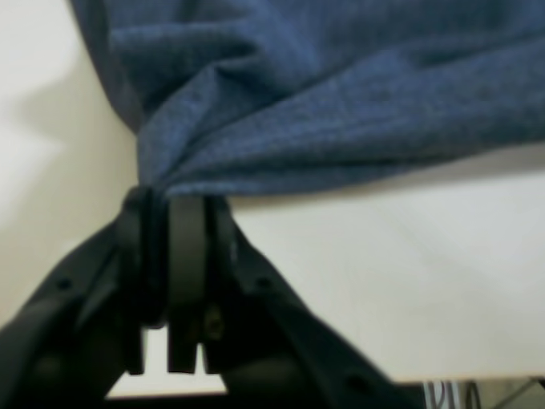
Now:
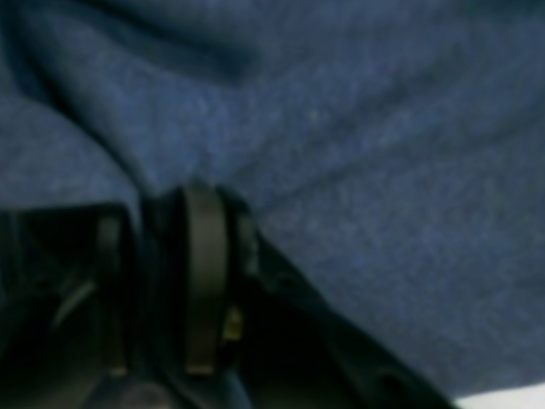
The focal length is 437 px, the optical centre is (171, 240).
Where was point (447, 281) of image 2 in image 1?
out of view
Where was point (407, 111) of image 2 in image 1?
out of view
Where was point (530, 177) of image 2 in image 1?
out of view
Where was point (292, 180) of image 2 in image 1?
out of view
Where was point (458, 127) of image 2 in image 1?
out of view
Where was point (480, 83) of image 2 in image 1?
out of view
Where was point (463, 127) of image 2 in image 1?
out of view
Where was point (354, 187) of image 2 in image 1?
out of view
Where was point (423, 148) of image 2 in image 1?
out of view
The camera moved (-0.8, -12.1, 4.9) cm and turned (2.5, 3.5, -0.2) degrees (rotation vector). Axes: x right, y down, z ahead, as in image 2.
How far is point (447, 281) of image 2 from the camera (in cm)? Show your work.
Same point in image 1: out of view, so can't triangulate
Depth by eye ~ 12.2 cm
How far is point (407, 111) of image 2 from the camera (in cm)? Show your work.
Same point in image 1: out of view, so can't triangulate
Depth by eye ~ 12.3 cm
